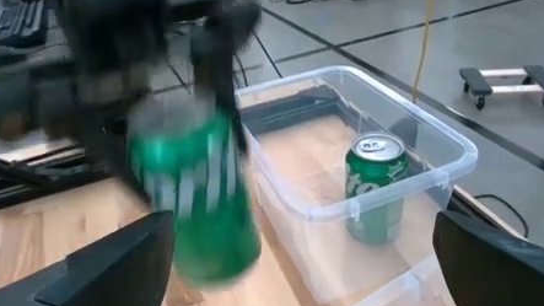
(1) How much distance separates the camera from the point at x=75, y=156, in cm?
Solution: 65.8 centimetres
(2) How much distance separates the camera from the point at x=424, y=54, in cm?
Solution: 314.2 centimetres
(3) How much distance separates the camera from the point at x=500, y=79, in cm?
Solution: 261.9 centimetres
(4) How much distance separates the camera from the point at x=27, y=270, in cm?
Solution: 48.7 centimetres
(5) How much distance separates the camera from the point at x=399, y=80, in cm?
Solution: 282.8 centimetres
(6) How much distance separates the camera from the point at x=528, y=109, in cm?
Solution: 235.9 centimetres
